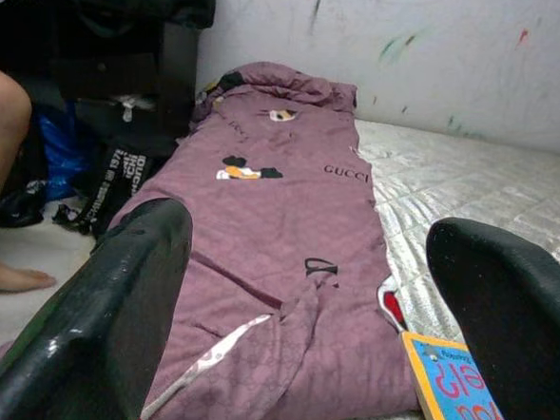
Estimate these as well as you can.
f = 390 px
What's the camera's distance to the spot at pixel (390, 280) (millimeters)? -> 505 millimeters
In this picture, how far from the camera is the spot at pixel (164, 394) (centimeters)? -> 27.5 centimeters
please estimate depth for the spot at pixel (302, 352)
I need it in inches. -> 13.0 inches
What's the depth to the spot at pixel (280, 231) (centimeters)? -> 58.5 centimeters
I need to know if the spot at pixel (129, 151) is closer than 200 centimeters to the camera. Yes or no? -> yes
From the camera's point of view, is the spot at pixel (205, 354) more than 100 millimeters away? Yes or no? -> yes
